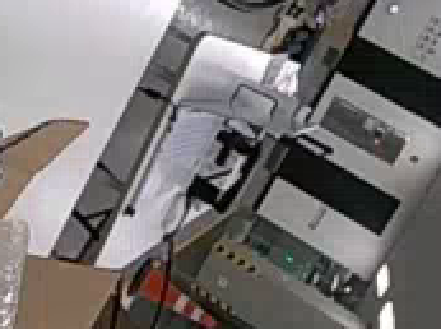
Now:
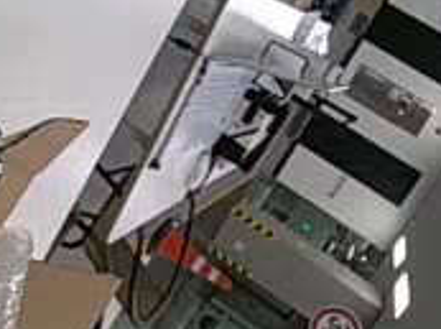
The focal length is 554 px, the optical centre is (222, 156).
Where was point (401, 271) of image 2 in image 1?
[385, 300]
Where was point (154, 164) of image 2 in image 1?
[128, 210]
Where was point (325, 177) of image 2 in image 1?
[304, 208]
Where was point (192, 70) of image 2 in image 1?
[163, 117]
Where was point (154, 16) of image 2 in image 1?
[118, 80]
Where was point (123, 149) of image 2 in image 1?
[101, 191]
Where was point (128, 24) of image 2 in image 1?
[93, 89]
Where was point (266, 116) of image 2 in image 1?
[239, 157]
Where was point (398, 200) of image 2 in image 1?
[379, 228]
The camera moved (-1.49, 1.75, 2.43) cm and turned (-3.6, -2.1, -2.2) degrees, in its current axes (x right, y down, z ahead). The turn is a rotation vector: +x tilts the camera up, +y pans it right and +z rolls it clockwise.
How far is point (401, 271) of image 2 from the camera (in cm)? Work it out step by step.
Same point in image 1: (385, 300)
Lens distortion: small
Without the rotation = (385, 300) rotated by (3.6, 2.1, 2.2) degrees = (400, 271)
Disparity in x = 400 - 401 = -1 px, too small to triangulate
Depth by eye: about 842.5 cm
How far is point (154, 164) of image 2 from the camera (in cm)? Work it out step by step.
Same point in image 1: (128, 210)
Lens distortion: small
Without the rotation = (128, 210) rotated by (3.6, 2.1, 2.2) degrees = (148, 172)
Disparity in y = 172 - 164 = 8 px, too small to triangulate
Depth by eye: about 110.6 cm
